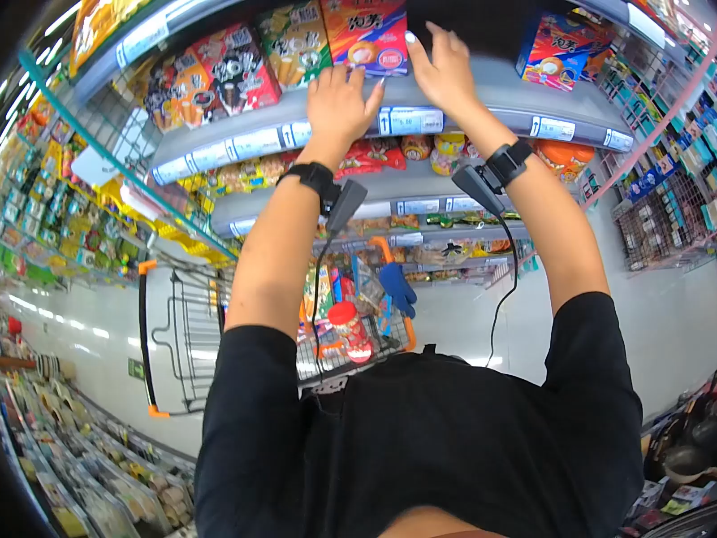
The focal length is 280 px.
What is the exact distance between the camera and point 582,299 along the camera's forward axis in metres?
0.202

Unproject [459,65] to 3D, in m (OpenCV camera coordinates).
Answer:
(0.110, -0.235, 0.238)

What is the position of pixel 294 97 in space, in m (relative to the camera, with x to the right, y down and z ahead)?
(-0.112, -0.281, 0.385)

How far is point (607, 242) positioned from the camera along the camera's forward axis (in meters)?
1.350

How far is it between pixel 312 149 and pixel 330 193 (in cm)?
6.1

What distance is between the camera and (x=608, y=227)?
1.337m

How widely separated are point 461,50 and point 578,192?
0.548 meters

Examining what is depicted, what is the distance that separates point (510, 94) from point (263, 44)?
40.3 centimetres

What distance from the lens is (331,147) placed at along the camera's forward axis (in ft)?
1.027

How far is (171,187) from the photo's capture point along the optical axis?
0.486 meters

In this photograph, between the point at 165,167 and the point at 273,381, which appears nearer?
the point at 273,381

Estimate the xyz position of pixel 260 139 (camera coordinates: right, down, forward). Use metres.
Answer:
(-0.153, -0.197, 0.372)

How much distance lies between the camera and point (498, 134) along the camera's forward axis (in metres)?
0.244

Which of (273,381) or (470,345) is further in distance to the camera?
(470,345)

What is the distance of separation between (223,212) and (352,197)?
18.56 inches

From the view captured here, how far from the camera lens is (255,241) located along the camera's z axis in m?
0.256

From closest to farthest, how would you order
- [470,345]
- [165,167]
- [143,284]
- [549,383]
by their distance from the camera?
1. [549,383]
2. [165,167]
3. [143,284]
4. [470,345]

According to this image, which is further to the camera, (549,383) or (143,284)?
(143,284)

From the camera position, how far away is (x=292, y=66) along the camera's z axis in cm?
33.9

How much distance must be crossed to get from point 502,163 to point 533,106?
0.220m

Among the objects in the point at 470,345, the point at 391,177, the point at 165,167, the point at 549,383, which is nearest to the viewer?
the point at 549,383

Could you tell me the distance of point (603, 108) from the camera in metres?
0.321

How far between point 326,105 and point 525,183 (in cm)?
25.9
